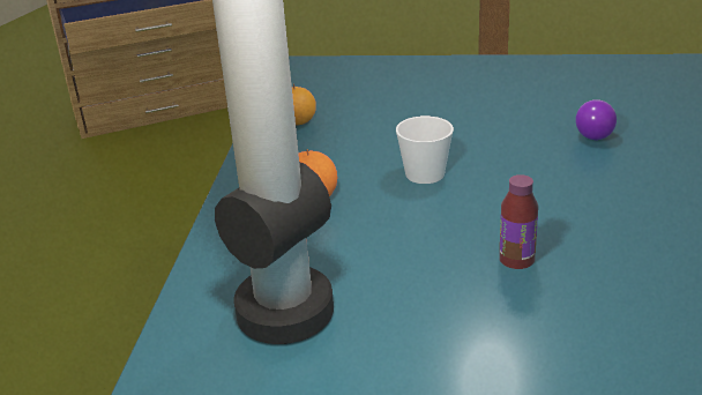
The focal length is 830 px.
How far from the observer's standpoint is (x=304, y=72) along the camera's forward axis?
168.4 cm

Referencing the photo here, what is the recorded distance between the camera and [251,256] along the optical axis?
0.940 metres

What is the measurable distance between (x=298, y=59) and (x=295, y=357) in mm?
908

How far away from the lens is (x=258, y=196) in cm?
90.9

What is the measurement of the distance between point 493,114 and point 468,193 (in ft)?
0.898

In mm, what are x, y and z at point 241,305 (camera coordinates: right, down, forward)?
(-129, 128, 1001)

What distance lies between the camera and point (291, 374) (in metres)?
0.946

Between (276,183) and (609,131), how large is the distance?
67.4 centimetres

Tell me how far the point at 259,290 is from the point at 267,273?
3.4cm

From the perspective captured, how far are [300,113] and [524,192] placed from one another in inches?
20.75

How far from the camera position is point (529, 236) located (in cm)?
106.2

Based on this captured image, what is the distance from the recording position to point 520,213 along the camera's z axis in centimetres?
104.3

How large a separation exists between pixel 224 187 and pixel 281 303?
0.370 meters

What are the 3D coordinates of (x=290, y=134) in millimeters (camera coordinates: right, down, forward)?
(-65, -67, 888)

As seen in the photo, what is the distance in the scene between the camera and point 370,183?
4.250ft

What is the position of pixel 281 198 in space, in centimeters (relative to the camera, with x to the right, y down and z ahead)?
(-7.6, 0.1, 91.4)

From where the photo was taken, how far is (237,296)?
1.016 meters

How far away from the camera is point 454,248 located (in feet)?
3.719
